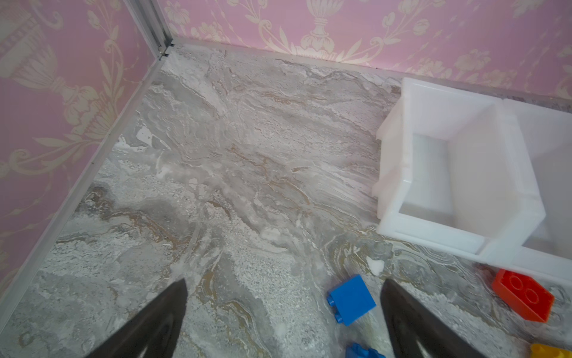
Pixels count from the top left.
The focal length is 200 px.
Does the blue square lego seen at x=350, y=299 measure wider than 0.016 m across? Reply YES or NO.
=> YES
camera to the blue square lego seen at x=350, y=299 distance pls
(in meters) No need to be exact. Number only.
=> 0.21
